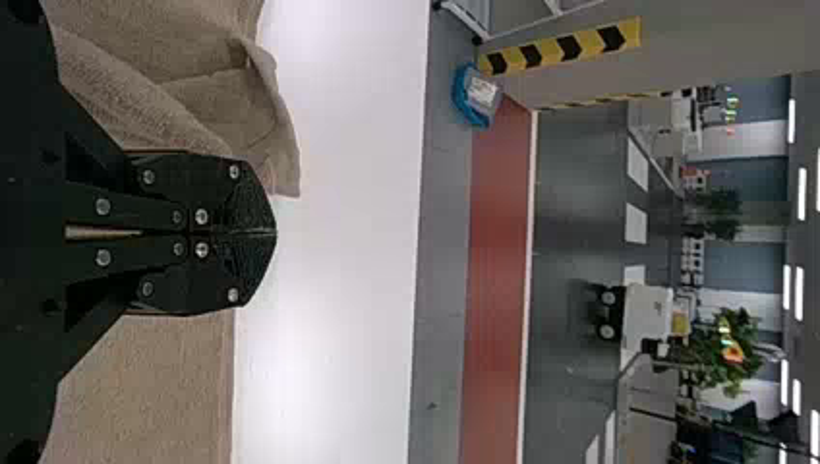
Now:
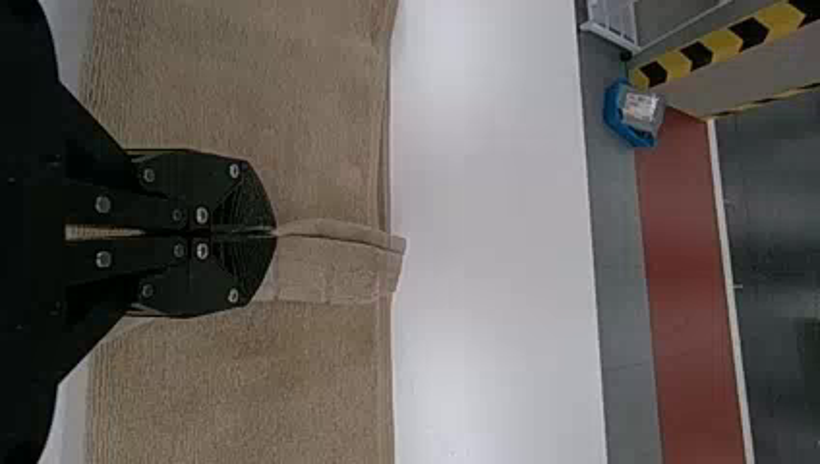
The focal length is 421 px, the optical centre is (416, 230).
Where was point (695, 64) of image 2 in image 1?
[528, 63]
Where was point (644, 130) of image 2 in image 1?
[483, 113]
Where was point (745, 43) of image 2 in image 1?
[565, 55]
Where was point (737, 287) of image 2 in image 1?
[535, 254]
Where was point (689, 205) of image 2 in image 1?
[509, 184]
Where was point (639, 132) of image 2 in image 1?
[478, 114]
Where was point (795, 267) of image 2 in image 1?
[575, 240]
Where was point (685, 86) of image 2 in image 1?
[519, 80]
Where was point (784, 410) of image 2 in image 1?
[550, 348]
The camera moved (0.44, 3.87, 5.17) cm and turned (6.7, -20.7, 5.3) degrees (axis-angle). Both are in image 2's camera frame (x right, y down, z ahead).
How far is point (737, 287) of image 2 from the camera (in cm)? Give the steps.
Match in image 1: (535, 254)
Lens distortion: small
Corrected for the turn = (535, 254) rotated by (-6.7, 20.7, -5.3) degrees = (735, 293)
Parallax in y = 293 − 287 = 6 px, too small to triangulate
Depth ≈ 252.2 cm
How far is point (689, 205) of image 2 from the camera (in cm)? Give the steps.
Match in image 1: (509, 184)
Lens distortion: small
Corrected for the turn = (509, 184) rotated by (-6.7, 20.7, -5.3) degrees = (686, 213)
Parallax in y = 213 − 205 = 8 px, too small to triangulate
Depth ≈ 230.0 cm
